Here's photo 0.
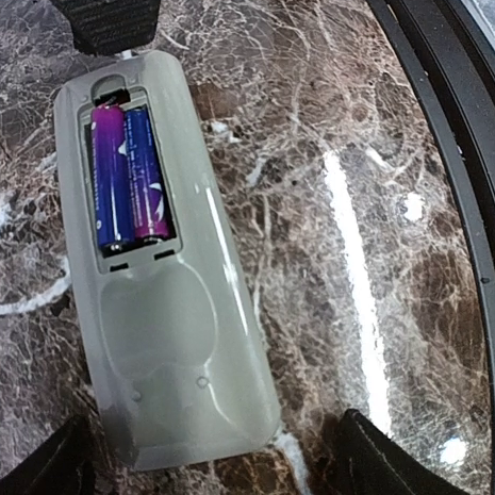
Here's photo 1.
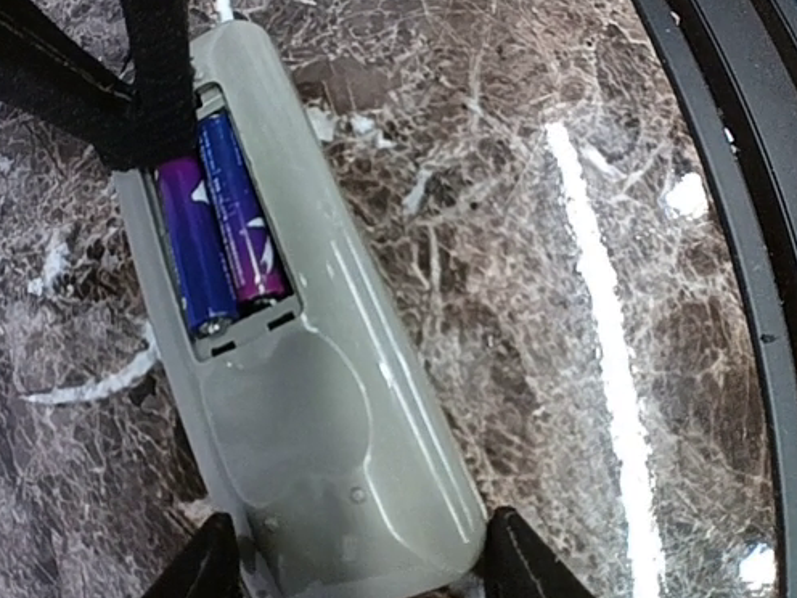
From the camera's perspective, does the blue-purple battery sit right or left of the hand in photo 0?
left
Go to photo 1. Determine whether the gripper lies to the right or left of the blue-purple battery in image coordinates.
right
